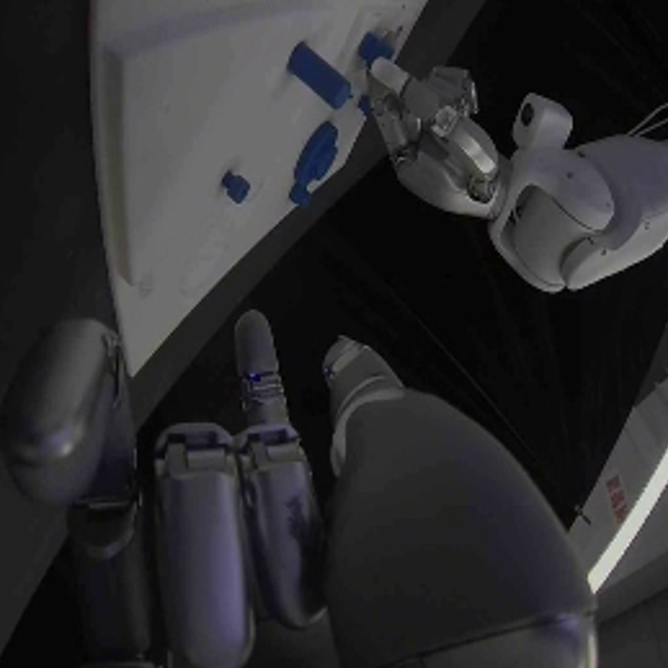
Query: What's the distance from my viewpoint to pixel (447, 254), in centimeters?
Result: 88.7 cm, roughly.
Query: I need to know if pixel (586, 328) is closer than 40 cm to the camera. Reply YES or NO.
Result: NO.
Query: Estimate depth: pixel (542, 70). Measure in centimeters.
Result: Pixel (542, 70) sits about 74.4 cm away.
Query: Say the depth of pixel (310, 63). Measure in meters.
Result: About 0.175 m.
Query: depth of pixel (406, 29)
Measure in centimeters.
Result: Looks like 33.0 cm.
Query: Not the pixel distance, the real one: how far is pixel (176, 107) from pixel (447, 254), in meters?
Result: I get 0.848 m.
